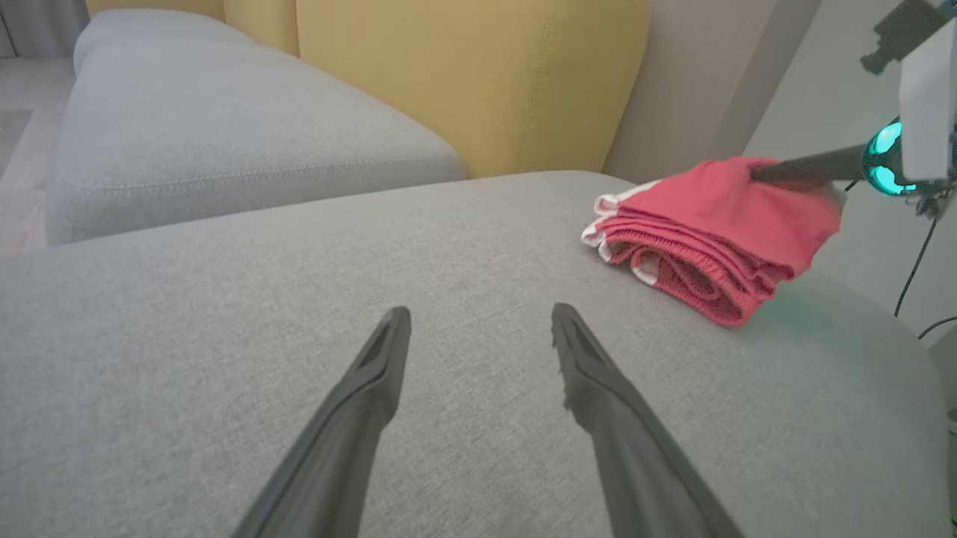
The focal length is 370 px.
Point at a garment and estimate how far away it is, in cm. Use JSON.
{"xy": [715, 234], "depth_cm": 26.4}
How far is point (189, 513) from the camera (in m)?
0.122
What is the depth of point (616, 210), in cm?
31.9
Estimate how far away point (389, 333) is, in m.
0.093
